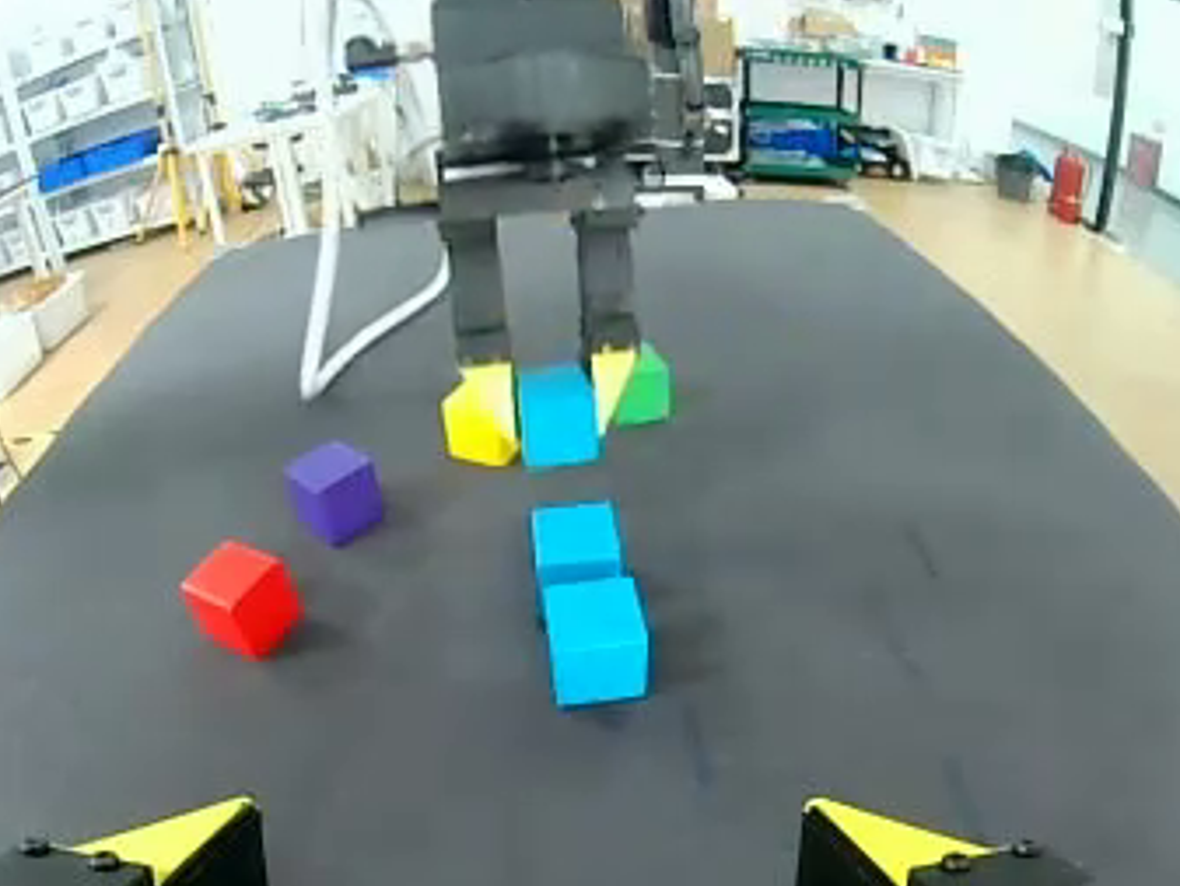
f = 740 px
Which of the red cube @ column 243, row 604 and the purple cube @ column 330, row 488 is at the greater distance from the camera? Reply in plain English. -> The purple cube is deeper.
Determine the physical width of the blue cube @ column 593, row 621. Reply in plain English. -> Something like 29 millimeters.
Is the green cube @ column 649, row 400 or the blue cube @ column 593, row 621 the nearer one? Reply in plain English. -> The blue cube is the nearer one.
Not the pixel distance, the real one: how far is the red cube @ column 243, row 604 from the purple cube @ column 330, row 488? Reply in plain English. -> Close to 68 millimeters.
